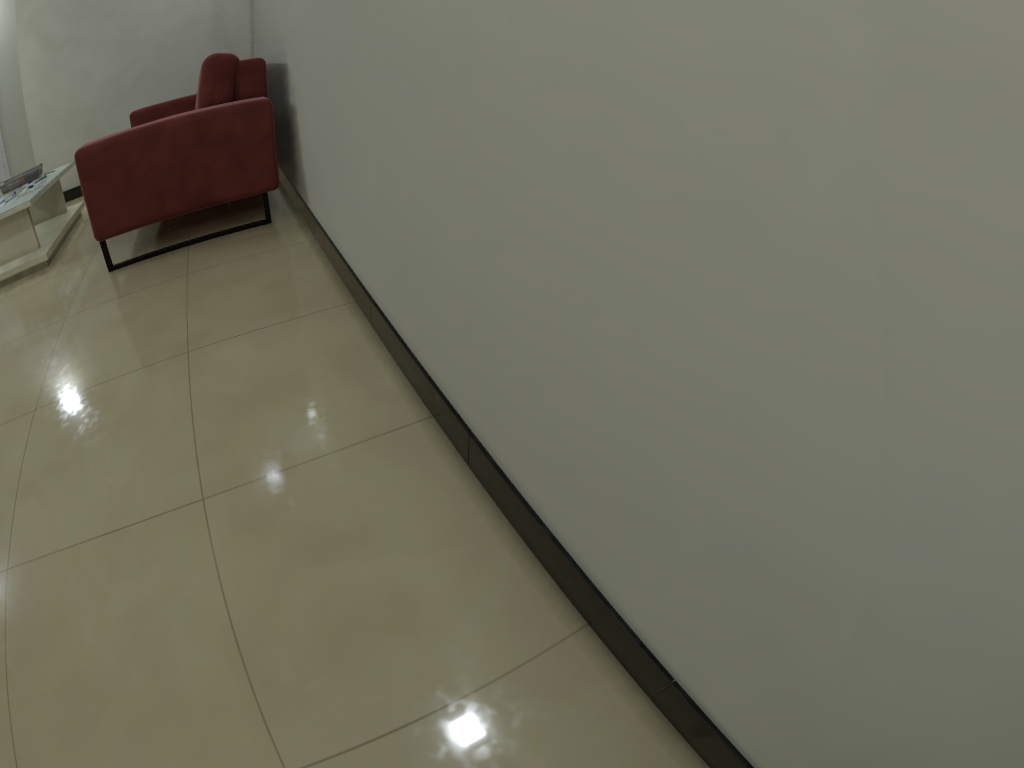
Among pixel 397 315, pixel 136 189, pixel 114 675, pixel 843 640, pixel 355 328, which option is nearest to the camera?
pixel 843 640

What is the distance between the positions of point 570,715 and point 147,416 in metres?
1.249

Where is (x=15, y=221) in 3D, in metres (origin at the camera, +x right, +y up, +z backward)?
(-2.768, 0.906, -1.471)

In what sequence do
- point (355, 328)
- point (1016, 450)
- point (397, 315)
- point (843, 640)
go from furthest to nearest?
point (355, 328)
point (397, 315)
point (843, 640)
point (1016, 450)

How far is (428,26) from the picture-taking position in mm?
630

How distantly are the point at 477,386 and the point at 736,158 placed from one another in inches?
25.35

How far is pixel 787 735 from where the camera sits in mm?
418

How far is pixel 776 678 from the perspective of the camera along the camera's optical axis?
42.5 centimetres

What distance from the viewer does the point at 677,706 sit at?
600 mm

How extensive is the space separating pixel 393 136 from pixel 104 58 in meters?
3.873

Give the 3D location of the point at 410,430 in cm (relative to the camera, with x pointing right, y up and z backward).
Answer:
(-24.2, -11.1, -110.6)

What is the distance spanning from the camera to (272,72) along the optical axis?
2.150 meters

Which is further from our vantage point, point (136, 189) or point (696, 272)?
point (136, 189)

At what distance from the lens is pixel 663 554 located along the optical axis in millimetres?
558

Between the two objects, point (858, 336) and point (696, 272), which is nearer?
point (858, 336)

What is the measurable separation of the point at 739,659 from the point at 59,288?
9.193 ft

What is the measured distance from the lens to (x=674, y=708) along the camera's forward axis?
0.608 metres

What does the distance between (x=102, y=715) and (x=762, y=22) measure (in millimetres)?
1294

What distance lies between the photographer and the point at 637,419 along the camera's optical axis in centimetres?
53.1

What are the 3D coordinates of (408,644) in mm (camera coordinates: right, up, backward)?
(-179, -450, -720)

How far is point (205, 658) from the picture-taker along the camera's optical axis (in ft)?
2.042

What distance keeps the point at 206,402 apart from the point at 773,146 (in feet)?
4.349
